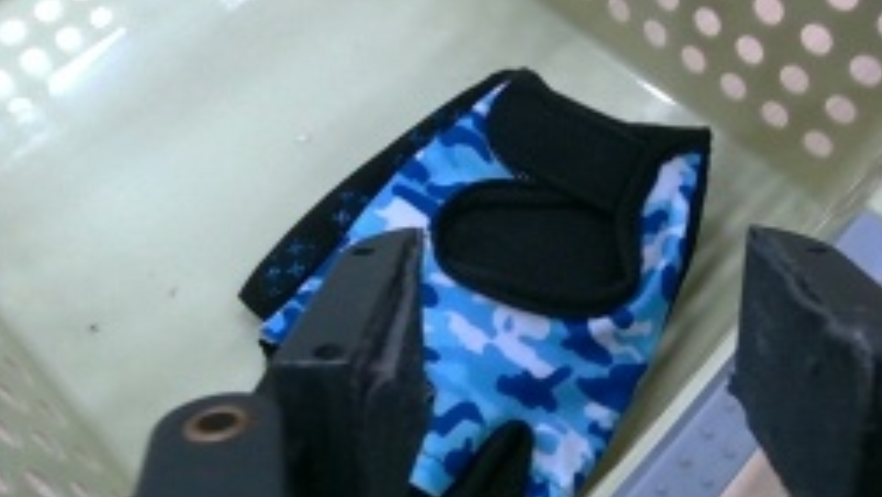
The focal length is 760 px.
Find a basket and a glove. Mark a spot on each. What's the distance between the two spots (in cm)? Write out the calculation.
Basket: at (131, 12), depth ≈ 26.5 cm
Glove: at (547, 190), depth ≈ 20.8 cm
Gap across the image ≈ 15.9 cm
Depth gap = 26.5 - 20.8 = 5.7 cm
Straight-line distance = √(gap across the image² + depth gap²) = √(15.9² + 5.7²) = 16.9 cm
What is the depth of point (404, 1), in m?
0.270
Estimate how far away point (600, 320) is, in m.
0.187
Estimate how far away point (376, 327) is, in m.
0.082
